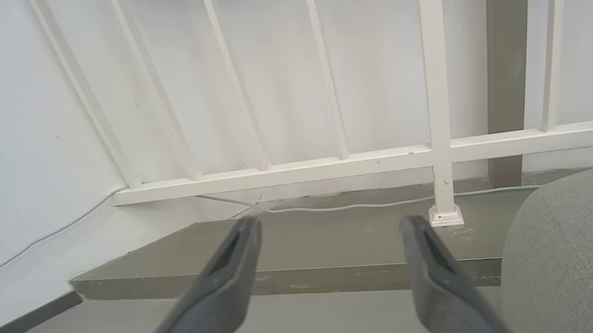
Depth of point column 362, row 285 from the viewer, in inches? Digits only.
28.6

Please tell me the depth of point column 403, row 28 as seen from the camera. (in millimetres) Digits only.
859

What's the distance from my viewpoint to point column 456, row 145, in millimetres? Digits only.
698

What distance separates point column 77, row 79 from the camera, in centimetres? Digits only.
85.4

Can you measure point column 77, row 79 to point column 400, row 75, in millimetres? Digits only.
768

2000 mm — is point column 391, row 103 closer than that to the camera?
yes

